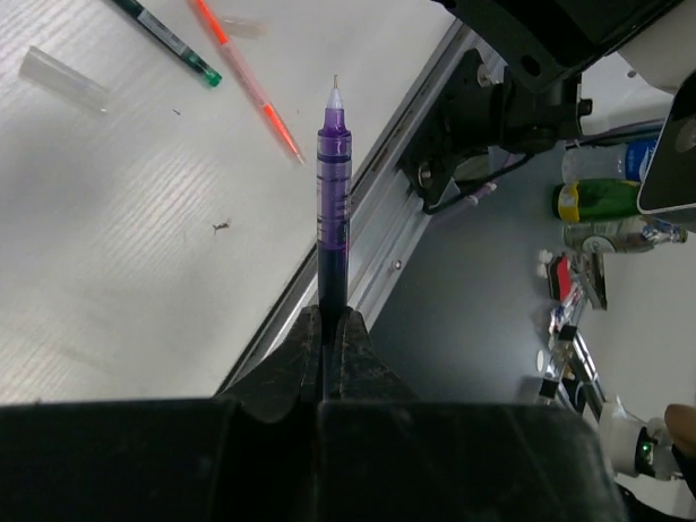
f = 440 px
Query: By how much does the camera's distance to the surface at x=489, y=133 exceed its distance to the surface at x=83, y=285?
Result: I'd say 19.6 cm.
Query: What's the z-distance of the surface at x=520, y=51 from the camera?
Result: 13.2 cm from the camera.
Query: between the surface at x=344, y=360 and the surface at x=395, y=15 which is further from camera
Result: The farther one is the surface at x=395, y=15.
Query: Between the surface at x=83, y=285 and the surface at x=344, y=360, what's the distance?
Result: 21.8 cm or so.
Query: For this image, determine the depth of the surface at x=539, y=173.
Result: I'd estimate 68.1 cm.
